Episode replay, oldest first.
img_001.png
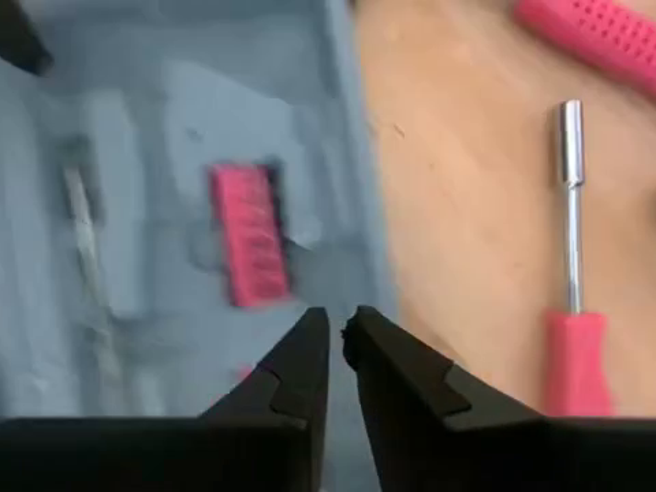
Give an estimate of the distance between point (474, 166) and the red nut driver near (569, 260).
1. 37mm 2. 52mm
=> 2. 52mm
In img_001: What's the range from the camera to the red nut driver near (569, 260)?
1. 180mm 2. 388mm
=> 1. 180mm
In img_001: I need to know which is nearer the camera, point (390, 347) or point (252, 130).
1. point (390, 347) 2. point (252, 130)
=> 1. point (390, 347)
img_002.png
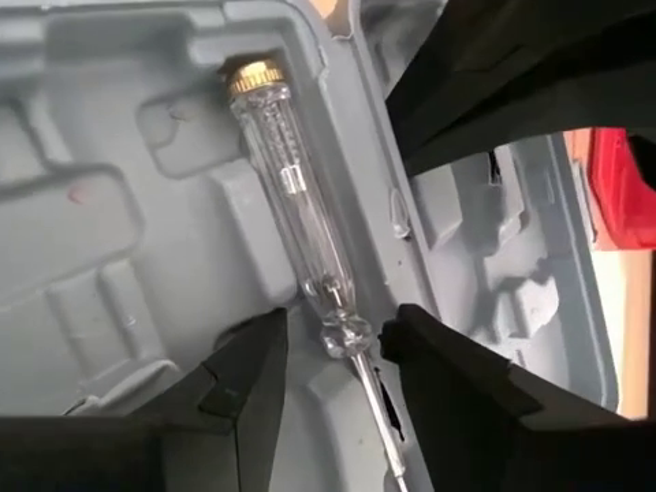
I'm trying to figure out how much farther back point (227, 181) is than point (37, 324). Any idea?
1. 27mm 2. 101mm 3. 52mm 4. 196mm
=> 1. 27mm
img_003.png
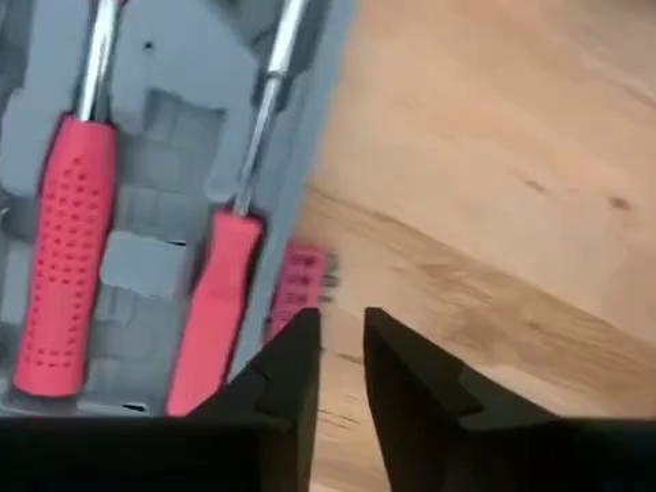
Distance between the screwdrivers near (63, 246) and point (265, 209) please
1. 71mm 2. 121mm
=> 1. 71mm
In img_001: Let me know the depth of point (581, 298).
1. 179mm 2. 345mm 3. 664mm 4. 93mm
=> 1. 179mm
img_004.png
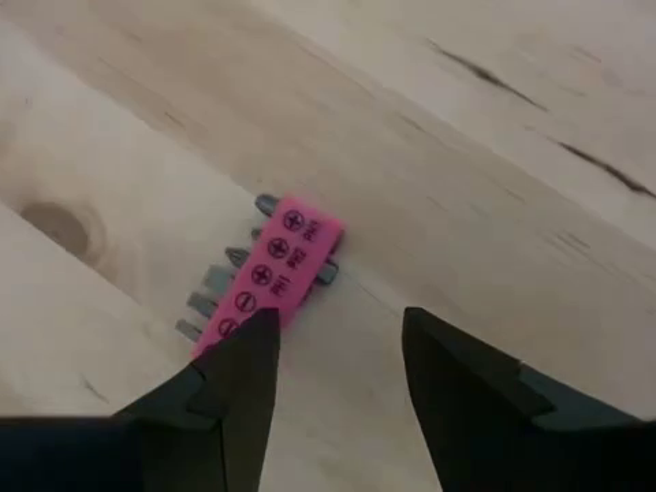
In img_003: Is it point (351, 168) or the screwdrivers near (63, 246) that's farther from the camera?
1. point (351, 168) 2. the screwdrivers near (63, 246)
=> 1. point (351, 168)
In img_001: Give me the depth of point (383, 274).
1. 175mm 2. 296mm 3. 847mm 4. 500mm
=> 1. 175mm
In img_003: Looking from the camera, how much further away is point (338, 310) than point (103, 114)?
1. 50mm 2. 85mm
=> 1. 50mm
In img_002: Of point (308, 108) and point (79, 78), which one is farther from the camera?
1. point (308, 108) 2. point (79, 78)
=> 1. point (308, 108)
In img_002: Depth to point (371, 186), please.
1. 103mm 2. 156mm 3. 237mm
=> 1. 103mm
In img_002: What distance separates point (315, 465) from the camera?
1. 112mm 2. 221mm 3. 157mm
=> 1. 112mm
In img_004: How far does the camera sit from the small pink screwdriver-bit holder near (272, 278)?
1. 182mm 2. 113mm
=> 2. 113mm
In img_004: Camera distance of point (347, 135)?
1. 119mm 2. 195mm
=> 1. 119mm
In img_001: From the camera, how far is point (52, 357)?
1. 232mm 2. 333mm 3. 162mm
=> 3. 162mm
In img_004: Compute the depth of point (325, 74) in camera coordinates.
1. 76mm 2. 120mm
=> 2. 120mm
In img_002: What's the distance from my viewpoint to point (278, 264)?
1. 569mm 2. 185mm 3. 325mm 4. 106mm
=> 4. 106mm
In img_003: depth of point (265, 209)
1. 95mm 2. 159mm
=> 2. 159mm
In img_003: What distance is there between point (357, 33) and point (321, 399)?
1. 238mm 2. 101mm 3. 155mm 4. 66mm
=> 3. 155mm
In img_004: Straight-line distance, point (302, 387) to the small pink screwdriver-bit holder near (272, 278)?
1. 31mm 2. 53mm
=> 1. 31mm
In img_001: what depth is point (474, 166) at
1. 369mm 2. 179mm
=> 2. 179mm
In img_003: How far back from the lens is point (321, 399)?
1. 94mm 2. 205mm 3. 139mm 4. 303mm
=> 2. 205mm
